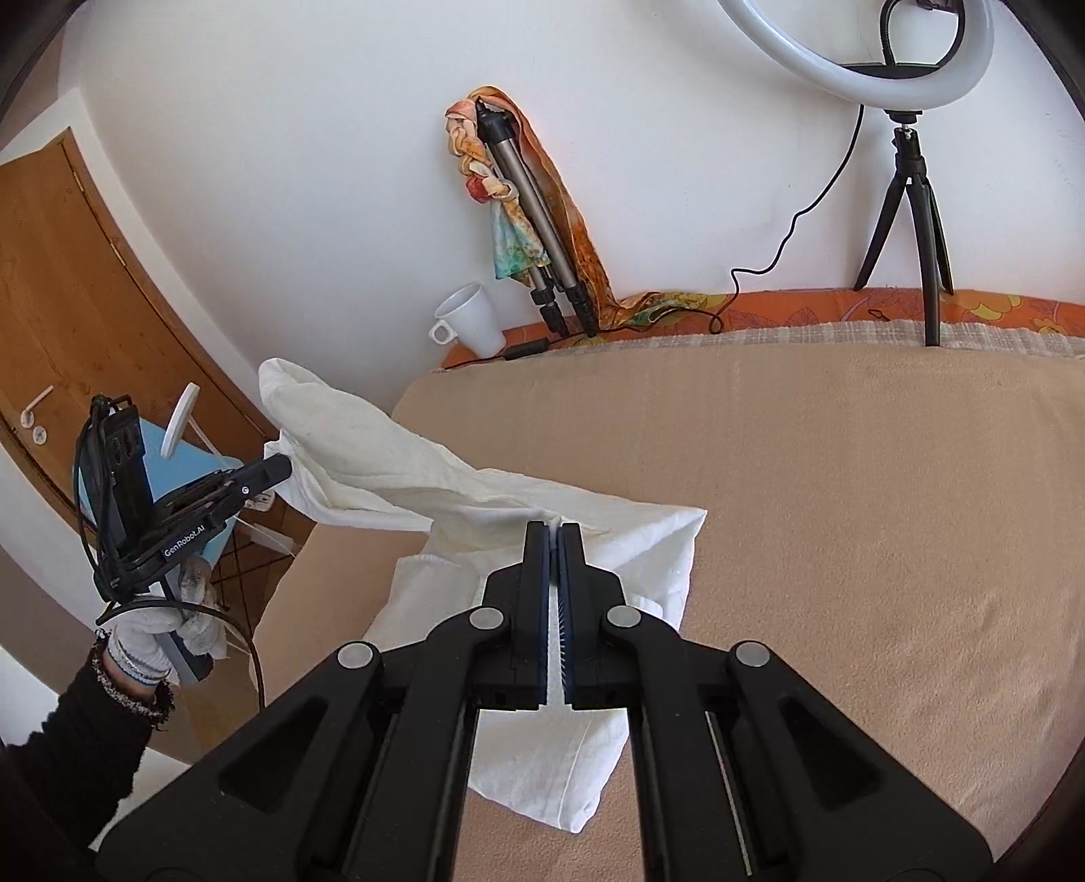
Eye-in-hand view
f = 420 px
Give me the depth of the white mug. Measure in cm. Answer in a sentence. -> It's 56.3 centimetres away.
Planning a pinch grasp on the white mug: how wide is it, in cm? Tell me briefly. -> Probably around 9.7 centimetres.
